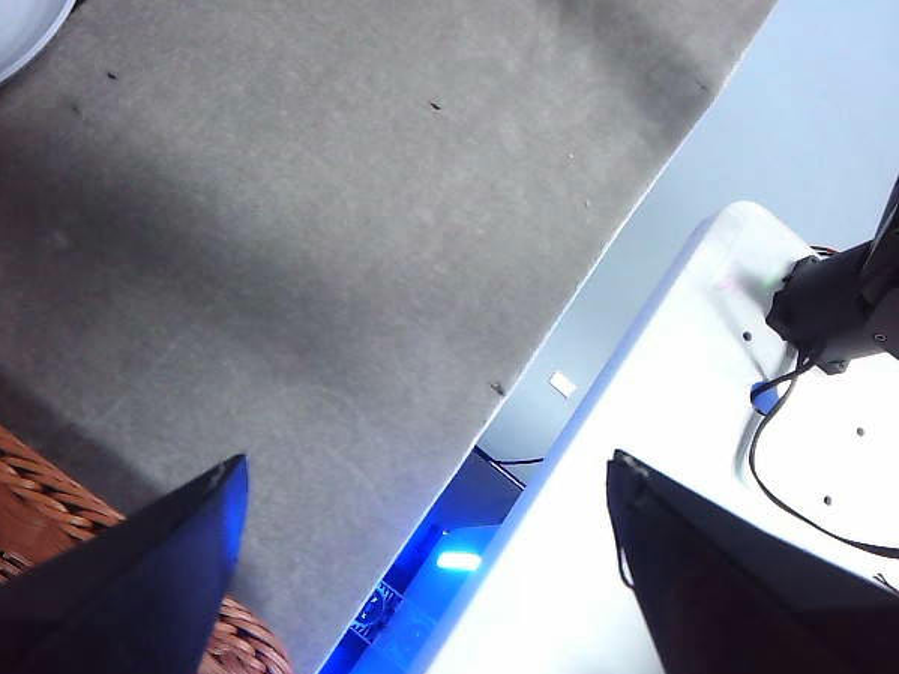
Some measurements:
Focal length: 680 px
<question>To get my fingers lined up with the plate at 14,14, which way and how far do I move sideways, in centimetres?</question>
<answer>left: 19.9</answer>
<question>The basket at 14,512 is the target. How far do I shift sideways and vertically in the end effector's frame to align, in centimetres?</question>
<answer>left: 15.3 / down: 7.7</answer>
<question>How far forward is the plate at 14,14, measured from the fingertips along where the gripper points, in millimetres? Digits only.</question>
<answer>246</answer>
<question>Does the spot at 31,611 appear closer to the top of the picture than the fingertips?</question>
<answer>no</answer>
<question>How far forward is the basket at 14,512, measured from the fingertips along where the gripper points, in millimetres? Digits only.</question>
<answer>99</answer>
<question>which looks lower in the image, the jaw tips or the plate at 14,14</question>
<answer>the jaw tips</answer>
